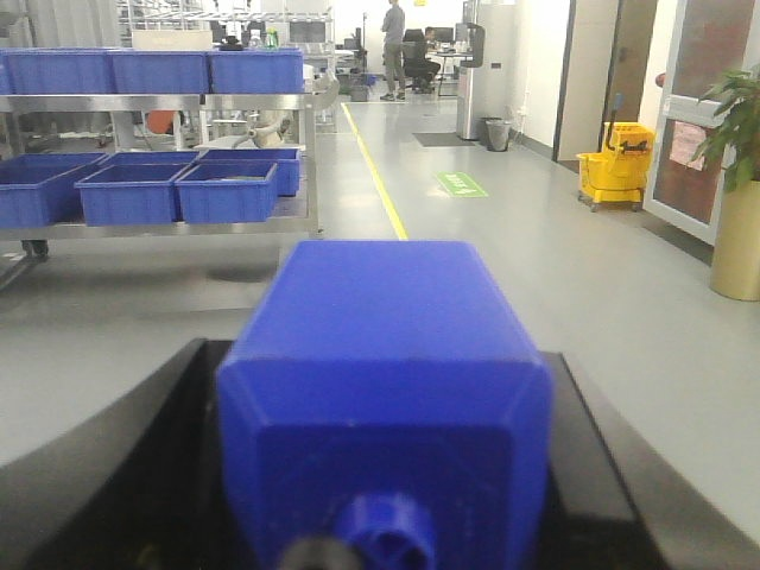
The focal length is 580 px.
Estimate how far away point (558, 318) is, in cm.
245.9
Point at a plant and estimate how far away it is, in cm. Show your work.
Pixel: (738, 94)
Edges: (726, 71), (726, 191)
Apparent span = 191 - 71 = 120 px
Actual span ≈ 49.0 cm
Distance = focal length × actual span / apparent span = 580 × 49.0 / 120 = 236.8 cm
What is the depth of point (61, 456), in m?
0.075
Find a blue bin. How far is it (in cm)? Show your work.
Pixel: (384, 382)
Edges: (218, 404), (550, 407)
Apparent span = √((550 - 218)² + (407 - 404)²) = 332 px
Actual span ≈ 4.3 cm
Distance = focal length × actual span / apparent span = 580 × 4.3 / 332 = 7.5 cm
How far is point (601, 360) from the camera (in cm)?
215.5
